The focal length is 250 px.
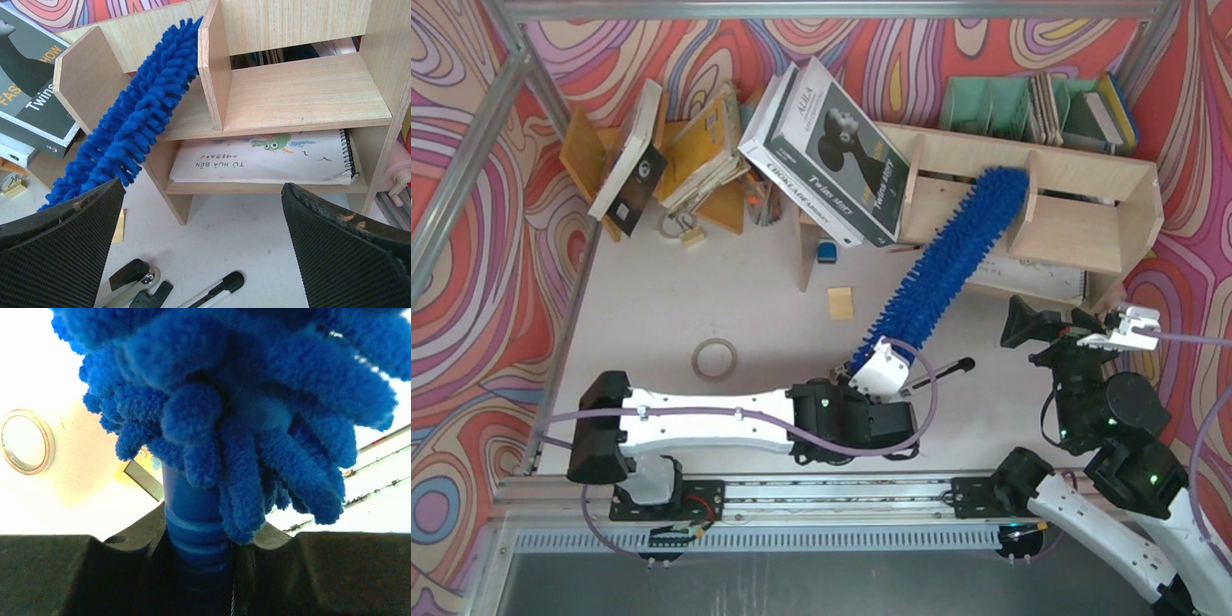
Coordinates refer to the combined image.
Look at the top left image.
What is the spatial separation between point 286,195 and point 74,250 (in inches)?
4.28

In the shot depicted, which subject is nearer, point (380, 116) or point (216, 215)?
point (380, 116)

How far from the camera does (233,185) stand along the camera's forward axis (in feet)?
1.324

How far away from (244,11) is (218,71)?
0.335 feet

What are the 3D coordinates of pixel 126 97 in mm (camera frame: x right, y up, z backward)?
(-87, 66, -282)

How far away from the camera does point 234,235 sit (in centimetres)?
48.4

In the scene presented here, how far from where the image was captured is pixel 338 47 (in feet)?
1.296

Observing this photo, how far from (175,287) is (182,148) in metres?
0.247

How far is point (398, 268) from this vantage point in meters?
0.061

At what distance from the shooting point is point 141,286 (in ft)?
1.458

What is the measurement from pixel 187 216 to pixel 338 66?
0.383m

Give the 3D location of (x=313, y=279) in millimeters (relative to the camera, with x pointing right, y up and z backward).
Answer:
(46, -52, -107)

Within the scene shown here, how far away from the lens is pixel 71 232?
0.305 feet

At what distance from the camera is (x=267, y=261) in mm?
436

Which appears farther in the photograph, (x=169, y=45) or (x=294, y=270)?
(x=294, y=270)

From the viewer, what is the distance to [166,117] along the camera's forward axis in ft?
0.893

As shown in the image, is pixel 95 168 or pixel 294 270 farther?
pixel 294 270
